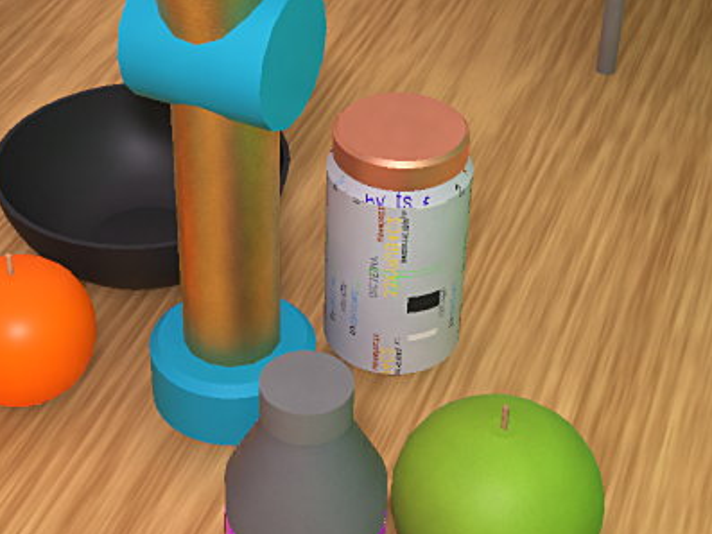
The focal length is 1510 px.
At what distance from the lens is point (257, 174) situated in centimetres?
57.9

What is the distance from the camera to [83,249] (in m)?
0.669

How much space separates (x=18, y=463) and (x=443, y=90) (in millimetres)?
364

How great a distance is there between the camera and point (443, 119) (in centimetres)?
63.7

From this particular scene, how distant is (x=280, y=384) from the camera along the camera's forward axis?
1.557ft

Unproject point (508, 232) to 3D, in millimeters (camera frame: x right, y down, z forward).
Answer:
(77, -18, 772)

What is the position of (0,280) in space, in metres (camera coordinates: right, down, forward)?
(-0.150, 0.006, 0.631)

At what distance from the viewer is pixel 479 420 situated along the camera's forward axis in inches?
21.99

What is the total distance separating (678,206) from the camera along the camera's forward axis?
2.602 ft

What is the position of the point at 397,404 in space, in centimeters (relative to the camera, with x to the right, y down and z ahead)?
(1.8, 6.0, 67.0)

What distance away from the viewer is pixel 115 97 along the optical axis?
77.6cm

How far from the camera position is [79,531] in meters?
0.605

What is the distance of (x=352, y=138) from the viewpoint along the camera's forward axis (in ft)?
2.046
